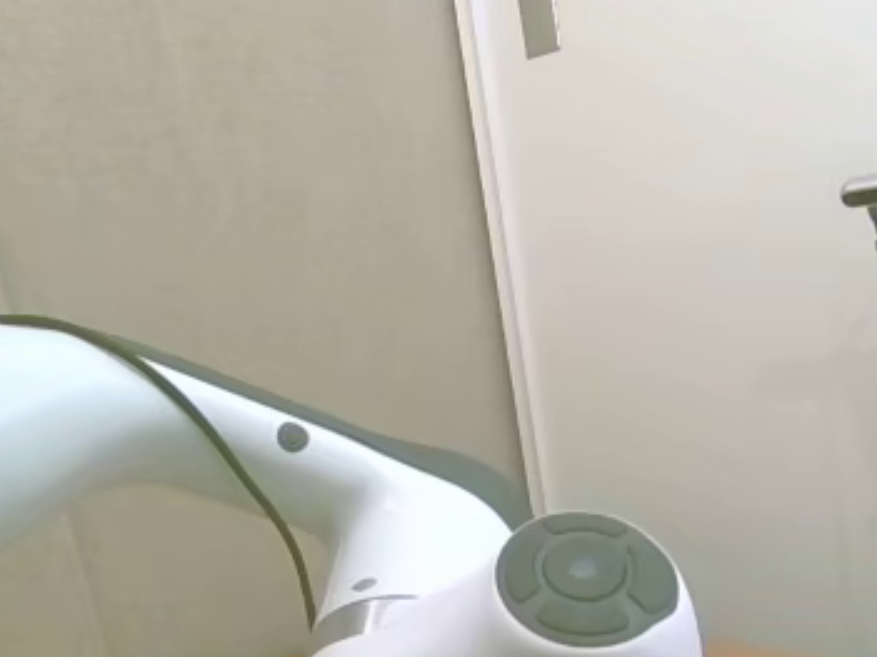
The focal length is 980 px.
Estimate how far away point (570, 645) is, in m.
0.363
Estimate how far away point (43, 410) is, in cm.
35.5
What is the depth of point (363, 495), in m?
0.468
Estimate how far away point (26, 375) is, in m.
0.357
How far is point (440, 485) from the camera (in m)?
0.472
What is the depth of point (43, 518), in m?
0.376
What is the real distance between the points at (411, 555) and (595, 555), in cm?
9.7
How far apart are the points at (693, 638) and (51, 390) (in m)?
0.262
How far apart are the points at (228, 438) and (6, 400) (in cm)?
10.0
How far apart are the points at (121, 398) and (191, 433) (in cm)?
3.8
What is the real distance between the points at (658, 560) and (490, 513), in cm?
11.2
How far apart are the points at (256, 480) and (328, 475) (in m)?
0.032
